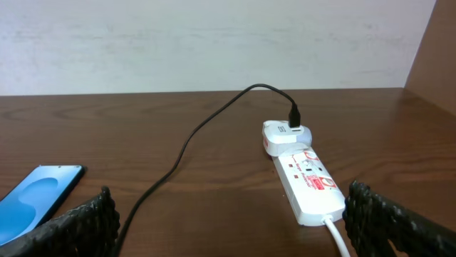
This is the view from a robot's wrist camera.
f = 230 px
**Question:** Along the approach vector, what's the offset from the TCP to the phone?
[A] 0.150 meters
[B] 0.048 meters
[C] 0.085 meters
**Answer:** A

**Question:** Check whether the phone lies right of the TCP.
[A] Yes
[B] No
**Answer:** B

